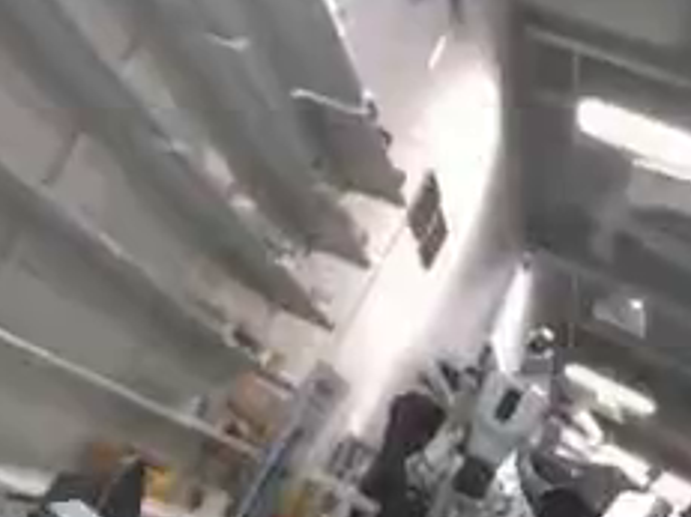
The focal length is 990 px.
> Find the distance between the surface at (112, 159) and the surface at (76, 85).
about 0.35 metres
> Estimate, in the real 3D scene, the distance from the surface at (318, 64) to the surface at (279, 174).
about 0.51 metres
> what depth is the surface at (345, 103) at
about 3.64 metres
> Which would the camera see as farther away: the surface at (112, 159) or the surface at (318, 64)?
the surface at (318, 64)
